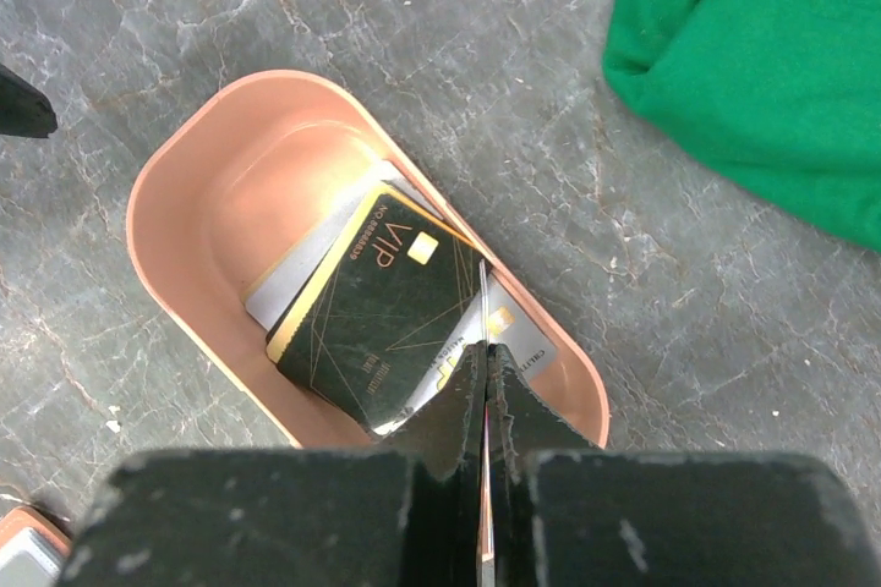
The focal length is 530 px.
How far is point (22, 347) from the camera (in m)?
0.234
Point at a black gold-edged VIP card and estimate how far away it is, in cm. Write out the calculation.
Location: (367, 323)
Endpoints: (322, 396), (442, 225)
Size in the image = √((442 - 322)² + (396 - 225)²) = 209 px
Physical size ≈ 8.5 cm
Distance = focal length × physical size / size in the image = 530 × 8.5 / 209 = 21.6 cm
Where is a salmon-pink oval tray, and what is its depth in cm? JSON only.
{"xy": [237, 184], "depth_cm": 22.0}
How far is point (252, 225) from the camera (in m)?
0.223
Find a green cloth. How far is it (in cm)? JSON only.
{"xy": [836, 98], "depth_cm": 18.5}
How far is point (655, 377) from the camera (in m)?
0.229
